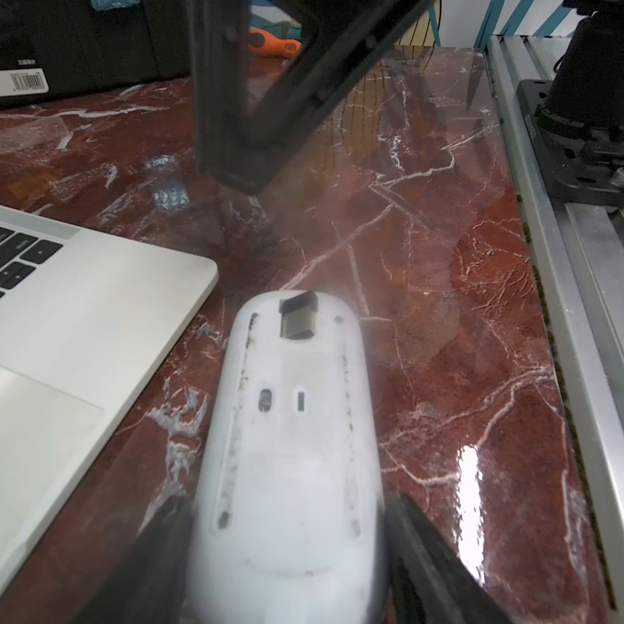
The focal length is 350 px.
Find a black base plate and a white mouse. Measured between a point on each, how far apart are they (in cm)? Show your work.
Black base plate: at (579, 163), depth ≈ 23.4 cm
White mouse: at (288, 562), depth ≈ 8.1 cm
Difference in the image plane ≈ 24.5 cm
Depth difference = 23.4 − 8.1 = 15.3 cm
Total distance = √(difference in the image plane² + depth difference²) = √(24.5² + 15.3²) = 28.9 cm
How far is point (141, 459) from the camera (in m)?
0.13
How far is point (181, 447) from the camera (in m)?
0.13
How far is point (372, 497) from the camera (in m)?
0.09
